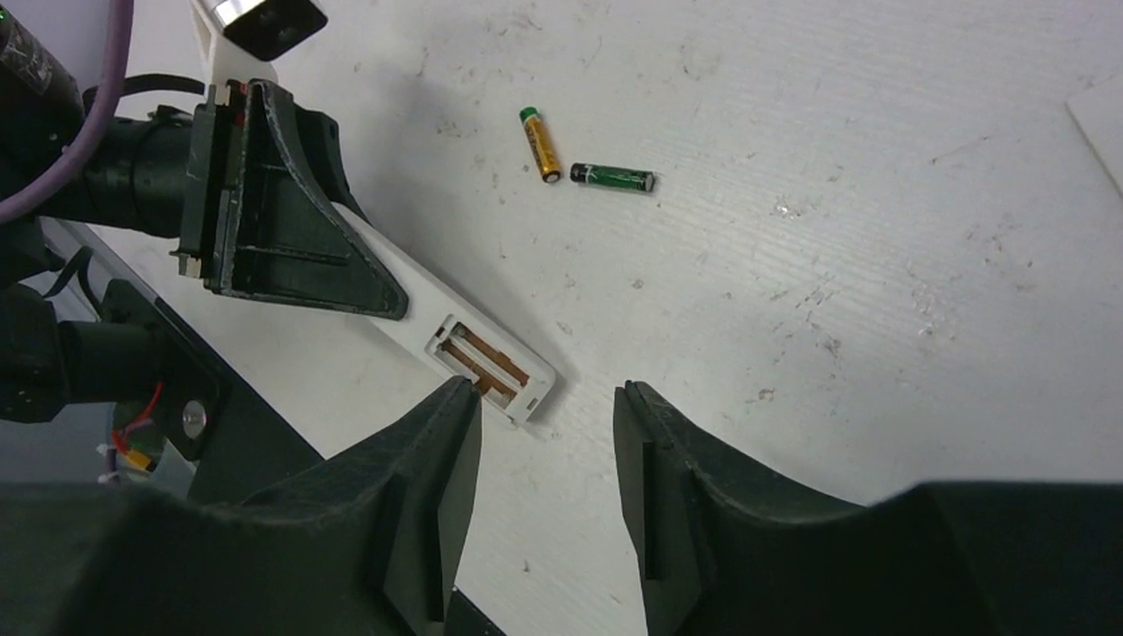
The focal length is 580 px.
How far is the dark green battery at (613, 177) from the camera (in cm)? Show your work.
True size ≈ 4.3 cm
Edge pixels: (571, 172), (654, 183)
Apparent size = sqrt((654 - 571)^2 + (183 - 172)^2) = 84 px
Distance = focal length * true size / apparent size = 580 * 4.3 / 84 = 29.7 cm
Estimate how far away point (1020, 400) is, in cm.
20.5
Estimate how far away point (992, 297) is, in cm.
21.2
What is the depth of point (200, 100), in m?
0.49
